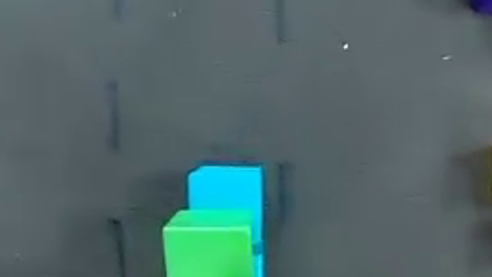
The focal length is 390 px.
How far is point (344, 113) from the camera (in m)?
0.184
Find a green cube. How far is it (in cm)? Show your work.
Pixel: (206, 242)
Edges: (166, 258), (253, 254)
Size in the image = √((253 - 166)² + (258 - 254)²) = 87 px
Physical size ≈ 3.1 cm
Distance = focal length × physical size / size in the image = 390 × 3.1 / 87 = 13.9 cm
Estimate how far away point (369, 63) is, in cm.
18.1
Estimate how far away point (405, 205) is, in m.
0.187
